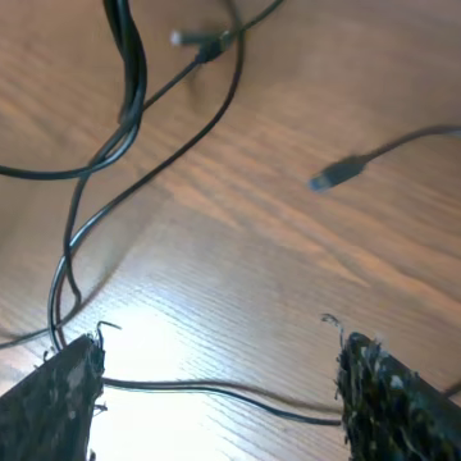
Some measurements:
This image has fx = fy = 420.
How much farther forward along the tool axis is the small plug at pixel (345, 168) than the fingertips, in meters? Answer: Close to 0.244 meters.
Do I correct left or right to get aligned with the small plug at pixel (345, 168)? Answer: right
